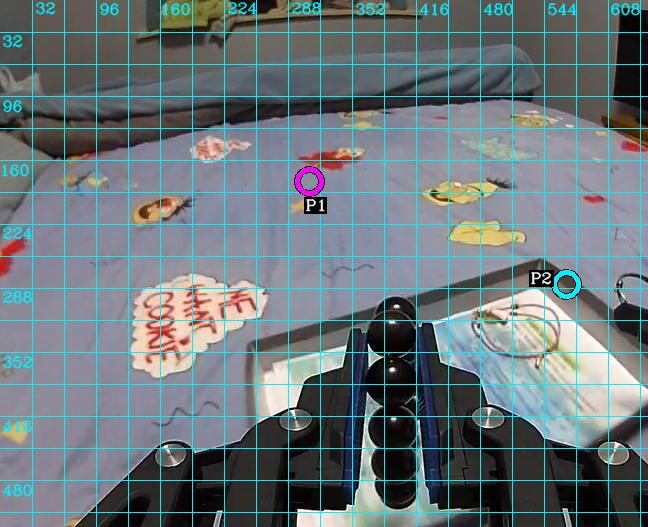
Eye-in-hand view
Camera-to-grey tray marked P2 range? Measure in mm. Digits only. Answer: 339
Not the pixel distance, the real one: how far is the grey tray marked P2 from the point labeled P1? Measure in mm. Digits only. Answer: 467
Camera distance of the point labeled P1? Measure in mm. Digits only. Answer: 696
